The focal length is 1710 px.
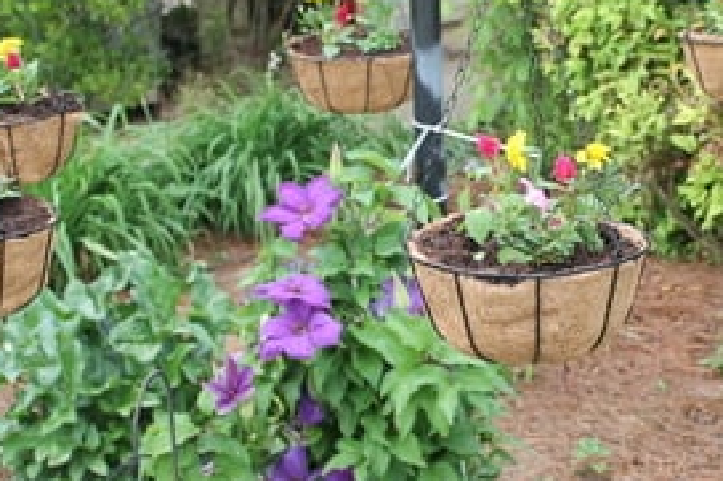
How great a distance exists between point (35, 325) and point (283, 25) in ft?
14.3

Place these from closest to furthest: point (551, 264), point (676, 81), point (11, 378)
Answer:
point (551, 264)
point (11, 378)
point (676, 81)

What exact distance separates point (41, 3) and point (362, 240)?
4569 millimetres

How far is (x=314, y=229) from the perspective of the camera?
3027mm

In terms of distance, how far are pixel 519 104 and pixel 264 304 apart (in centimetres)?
344

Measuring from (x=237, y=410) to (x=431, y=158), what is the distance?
60 cm

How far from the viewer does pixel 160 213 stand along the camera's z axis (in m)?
6.36

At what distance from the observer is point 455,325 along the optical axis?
2.46 metres

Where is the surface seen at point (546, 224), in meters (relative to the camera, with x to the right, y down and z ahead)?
(0.27, -0.02, 2.48)

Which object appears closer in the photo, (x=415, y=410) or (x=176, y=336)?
(x=415, y=410)

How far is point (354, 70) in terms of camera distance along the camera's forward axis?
400 cm

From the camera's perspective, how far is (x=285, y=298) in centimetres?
293

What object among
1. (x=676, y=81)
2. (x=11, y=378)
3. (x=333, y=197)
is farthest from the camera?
(x=676, y=81)

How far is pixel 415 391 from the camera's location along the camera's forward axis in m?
2.96

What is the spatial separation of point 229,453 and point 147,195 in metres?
3.29

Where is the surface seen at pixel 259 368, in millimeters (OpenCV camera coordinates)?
(-184, 231, 3143)

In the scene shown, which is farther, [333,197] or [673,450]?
[673,450]

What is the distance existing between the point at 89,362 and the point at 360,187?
1619 mm

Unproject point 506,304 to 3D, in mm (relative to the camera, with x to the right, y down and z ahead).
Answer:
(202, 89, 2387)

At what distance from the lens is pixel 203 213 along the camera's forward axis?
6.60 meters

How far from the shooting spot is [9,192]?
3152 millimetres

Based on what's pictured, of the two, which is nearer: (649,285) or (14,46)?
(14,46)

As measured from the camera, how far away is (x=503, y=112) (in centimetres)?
689
